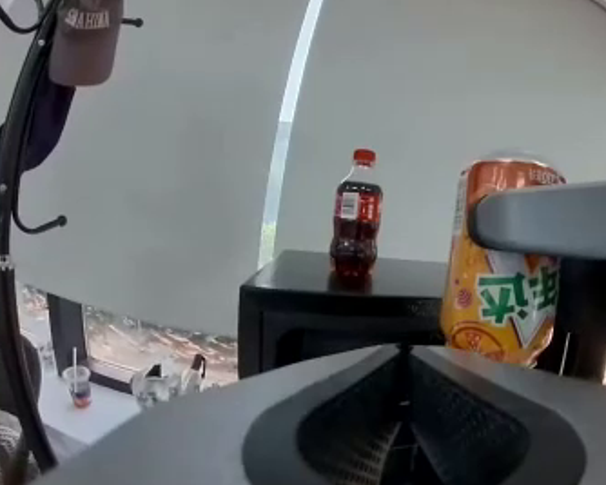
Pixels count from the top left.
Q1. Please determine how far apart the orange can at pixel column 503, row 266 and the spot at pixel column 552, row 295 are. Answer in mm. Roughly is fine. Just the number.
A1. 36

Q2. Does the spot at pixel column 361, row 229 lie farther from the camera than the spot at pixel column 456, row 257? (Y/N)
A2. Y

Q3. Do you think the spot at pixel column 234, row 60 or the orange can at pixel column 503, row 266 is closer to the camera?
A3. orange can at pixel column 503, row 266

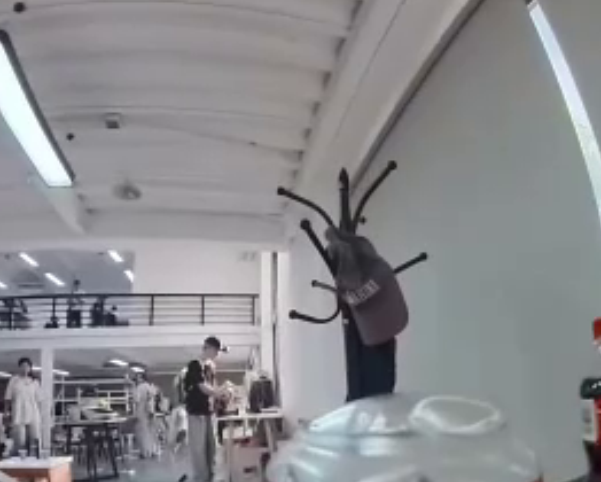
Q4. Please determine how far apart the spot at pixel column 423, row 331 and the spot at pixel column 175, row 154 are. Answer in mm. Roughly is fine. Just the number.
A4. 2309

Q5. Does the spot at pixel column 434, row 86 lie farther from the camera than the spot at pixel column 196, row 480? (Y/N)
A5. N

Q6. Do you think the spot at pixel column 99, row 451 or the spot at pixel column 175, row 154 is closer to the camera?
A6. spot at pixel column 175, row 154

